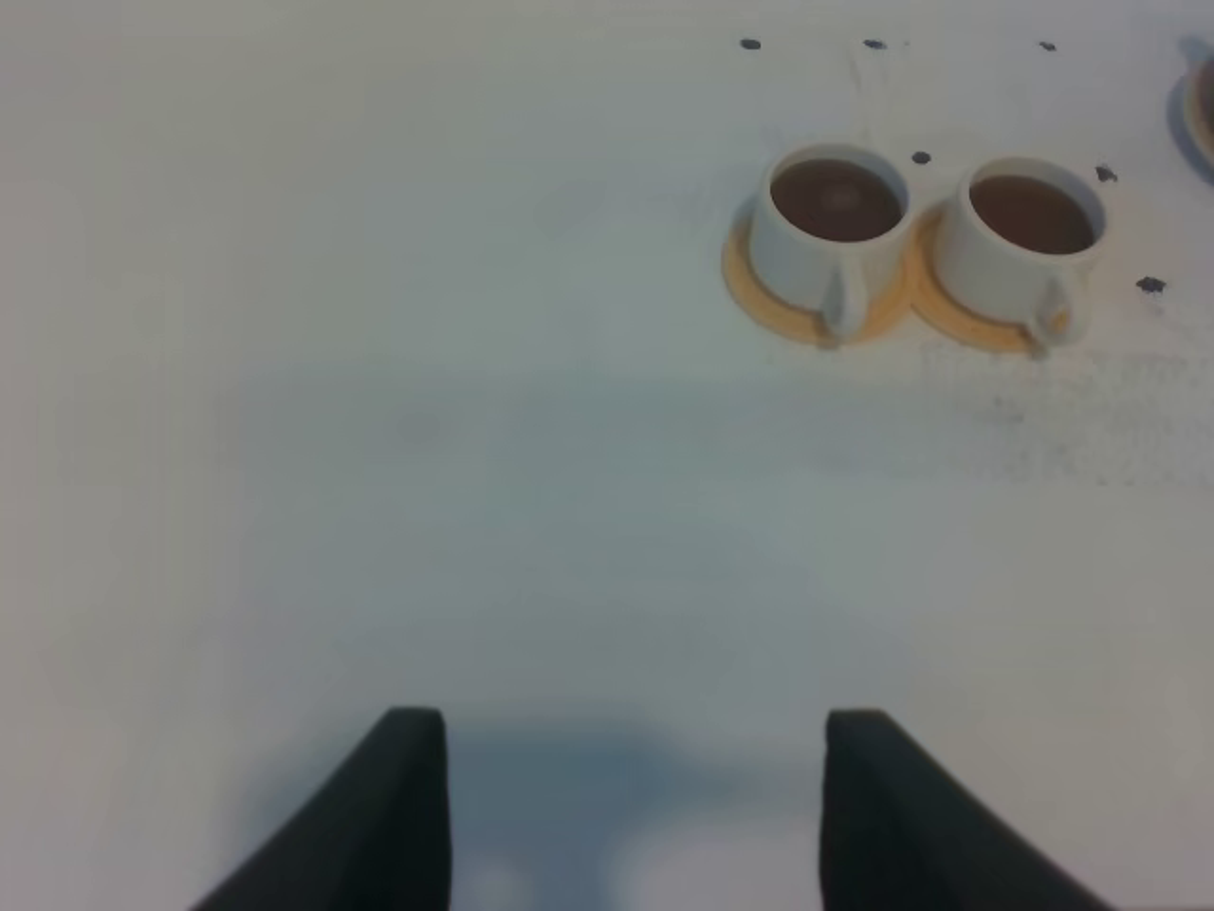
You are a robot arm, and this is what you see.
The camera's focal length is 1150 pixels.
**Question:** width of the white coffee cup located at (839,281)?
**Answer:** ~2.2 inches

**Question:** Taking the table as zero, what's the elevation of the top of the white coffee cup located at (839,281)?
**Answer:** ~1.5 inches

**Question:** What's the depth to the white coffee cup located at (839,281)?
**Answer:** ~15.6 inches

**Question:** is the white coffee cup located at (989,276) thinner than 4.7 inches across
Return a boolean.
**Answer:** true

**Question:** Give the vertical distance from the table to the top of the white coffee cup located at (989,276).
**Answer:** ~1.6 inches

